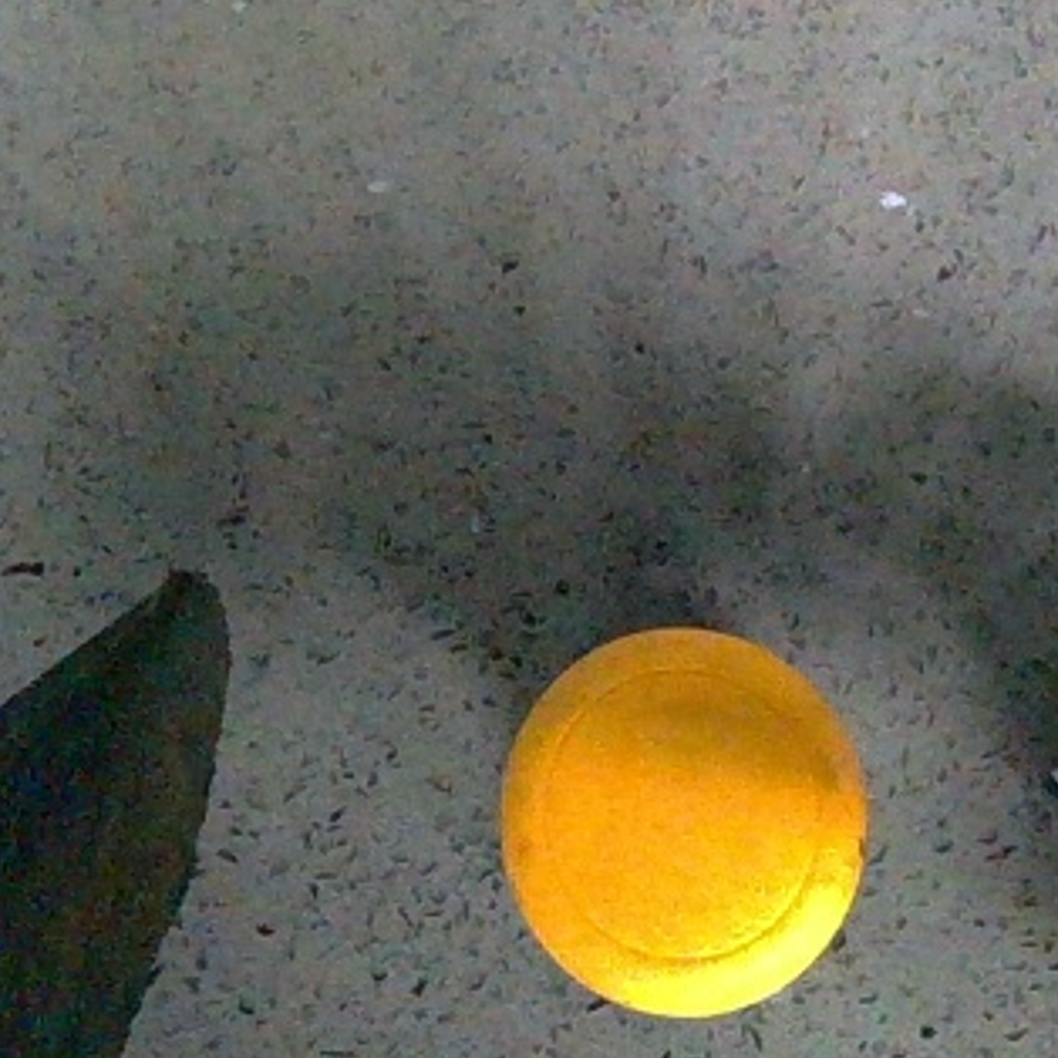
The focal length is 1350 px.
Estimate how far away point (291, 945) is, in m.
0.202
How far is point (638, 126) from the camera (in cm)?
26.5
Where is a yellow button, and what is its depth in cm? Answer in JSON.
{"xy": [682, 776], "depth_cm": 13.6}
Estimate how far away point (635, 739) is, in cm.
13.8
